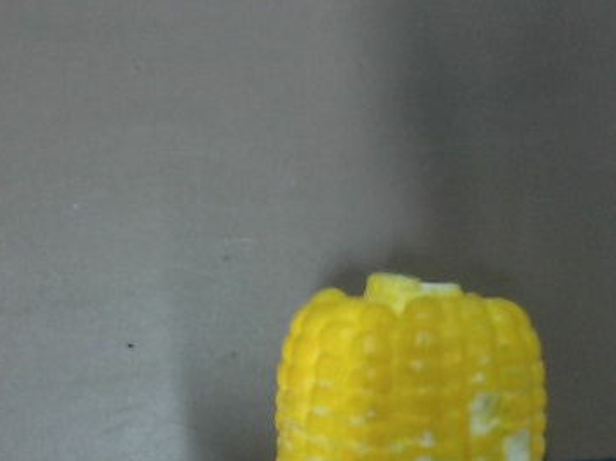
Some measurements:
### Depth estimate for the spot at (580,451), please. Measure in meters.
0.177 meters.

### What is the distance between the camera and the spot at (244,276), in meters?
0.180 meters.

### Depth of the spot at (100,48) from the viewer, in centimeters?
18.3 centimeters.

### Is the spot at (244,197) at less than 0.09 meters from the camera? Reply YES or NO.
NO.

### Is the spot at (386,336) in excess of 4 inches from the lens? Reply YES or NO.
YES.

